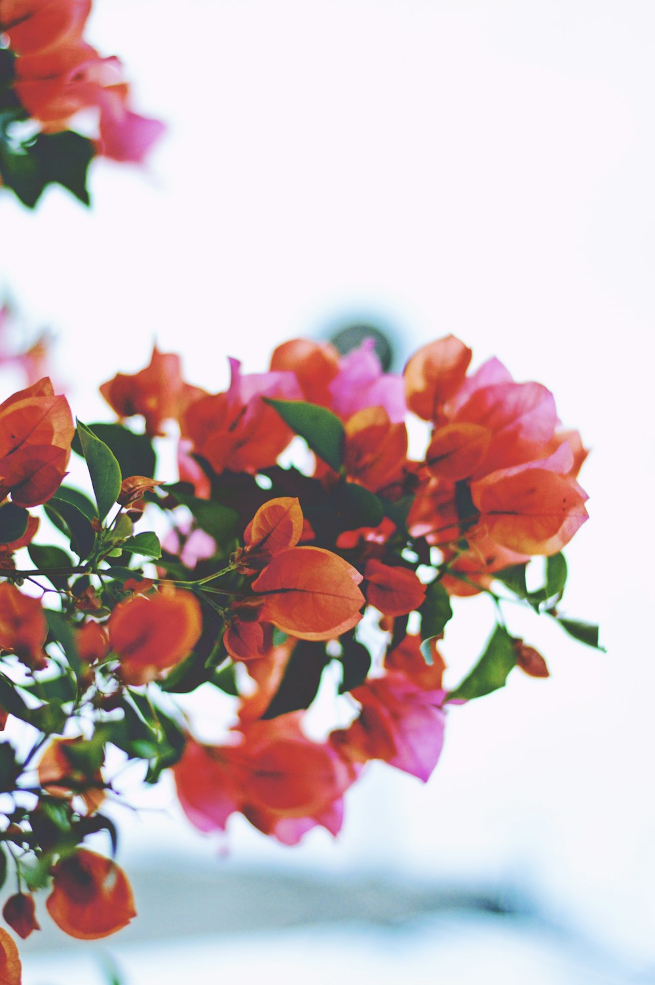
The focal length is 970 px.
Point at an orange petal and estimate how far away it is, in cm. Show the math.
Location: (310, 593)
Edges: (257, 578), (361, 607)
Apparent size = sqrt((361 - 257)**2 + (607 - 578)**2) = 108 px
Actual size ~ 3.2 cm
Distance = focal length * actual size / apparent size = 970 * 3.2 / 108 = 28.7 cm
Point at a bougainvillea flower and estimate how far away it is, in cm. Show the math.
Location: (264, 780)
Edges: (175, 780), (351, 780)
Apparent size = 351 - 175 = 176 px
Actual size ~ 6.6 cm
Distance = focal length * actual size / apparent size = 970 * 6.6 / 176 = 36.4 cm
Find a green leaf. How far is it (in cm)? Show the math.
Location: (101, 470)
Edges: (80, 420), (111, 508)
Apparent size = sqrt((111 - 80)**2 + (508 - 420)**2) = 93 px
Actual size ~ 2.8 cm
Distance = focal length * actual size / apparent size = 970 * 2.8 / 93 = 29.2 cm
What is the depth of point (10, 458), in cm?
28.7
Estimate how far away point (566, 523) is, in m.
0.333
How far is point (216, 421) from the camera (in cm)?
37.4
